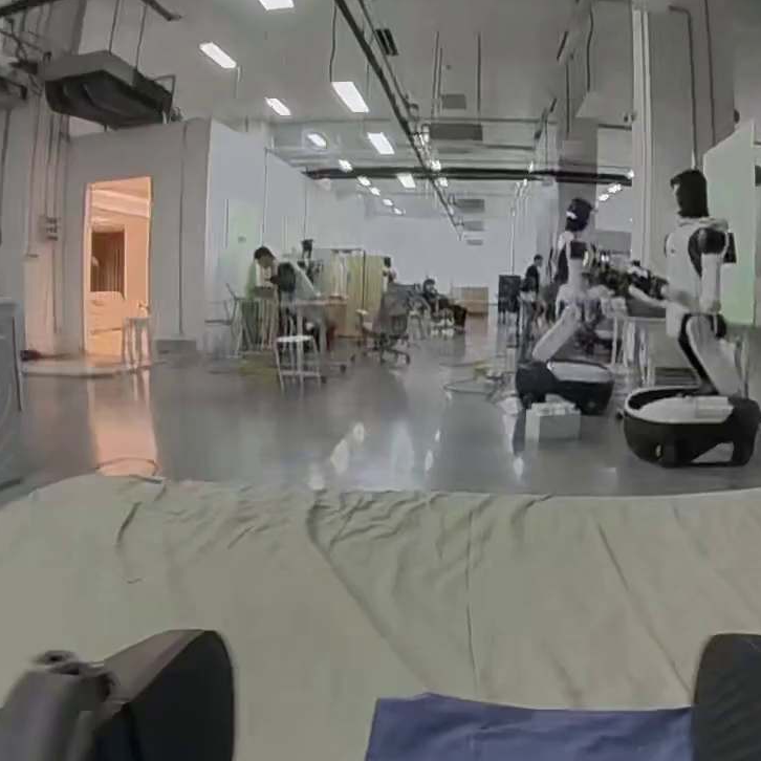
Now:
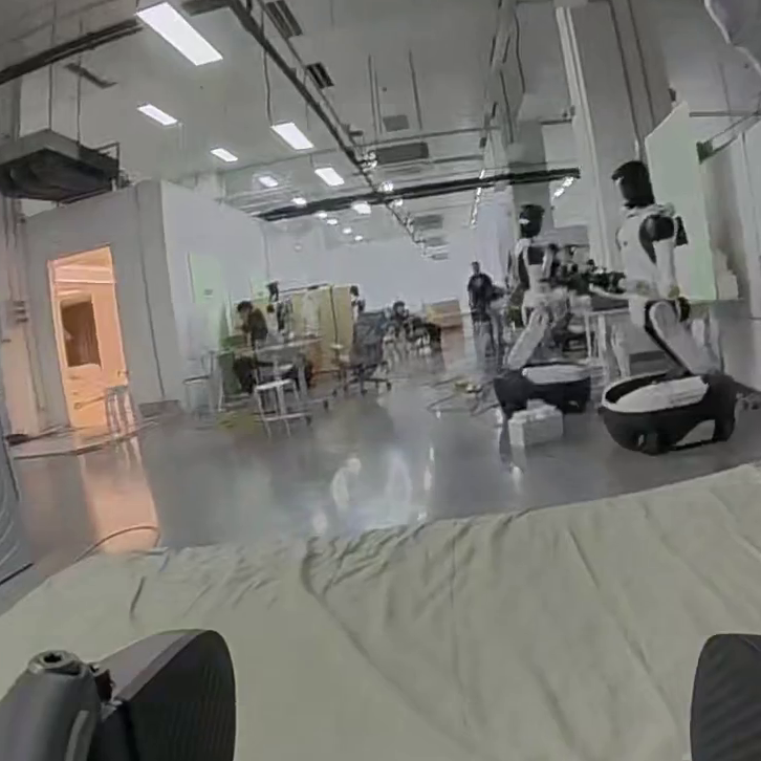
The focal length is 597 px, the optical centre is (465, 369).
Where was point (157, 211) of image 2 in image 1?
[204, 150]
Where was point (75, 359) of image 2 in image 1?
[99, 285]
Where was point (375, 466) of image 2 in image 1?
[381, 437]
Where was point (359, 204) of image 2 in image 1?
[404, 177]
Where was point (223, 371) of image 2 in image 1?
[245, 319]
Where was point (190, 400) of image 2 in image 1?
[207, 343]
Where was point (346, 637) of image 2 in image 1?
[350, 595]
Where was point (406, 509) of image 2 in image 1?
[407, 483]
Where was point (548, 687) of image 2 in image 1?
[570, 680]
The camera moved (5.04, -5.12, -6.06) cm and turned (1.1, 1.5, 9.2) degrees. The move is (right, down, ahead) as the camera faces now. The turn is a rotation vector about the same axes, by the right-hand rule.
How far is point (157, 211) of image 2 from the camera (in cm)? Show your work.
Match in image 1: (204, 150)
Lens distortion: too large to triangulate
Estimated depth ≈ 661.4 cm
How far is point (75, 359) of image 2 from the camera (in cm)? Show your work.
Match in image 1: (99, 285)
Lens distortion: too large to triangulate
Estimated depth ≈ 666.0 cm
